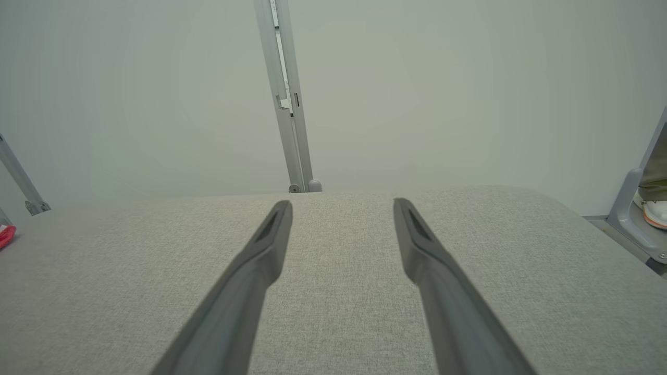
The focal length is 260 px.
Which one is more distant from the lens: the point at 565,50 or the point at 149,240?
The point at 565,50.
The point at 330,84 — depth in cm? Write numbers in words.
Sixty-seven centimetres.
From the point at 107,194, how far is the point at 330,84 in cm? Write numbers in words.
Eighty-six centimetres.
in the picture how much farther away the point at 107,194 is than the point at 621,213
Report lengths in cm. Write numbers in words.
Thirteen centimetres.
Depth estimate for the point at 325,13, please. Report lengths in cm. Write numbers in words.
Sixty centimetres.
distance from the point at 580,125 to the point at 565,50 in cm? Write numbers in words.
Twenty-one centimetres.
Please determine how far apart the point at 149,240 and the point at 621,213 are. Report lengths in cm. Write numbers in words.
One hundred twenty-one centimetres.
